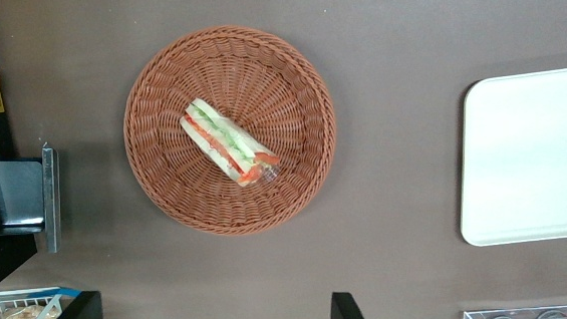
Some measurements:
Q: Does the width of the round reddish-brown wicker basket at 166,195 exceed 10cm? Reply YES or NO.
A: YES.
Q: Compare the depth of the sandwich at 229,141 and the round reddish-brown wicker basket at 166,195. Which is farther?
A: My answer is the round reddish-brown wicker basket.
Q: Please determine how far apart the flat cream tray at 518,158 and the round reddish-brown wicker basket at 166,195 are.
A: That's roughly 53.4cm.
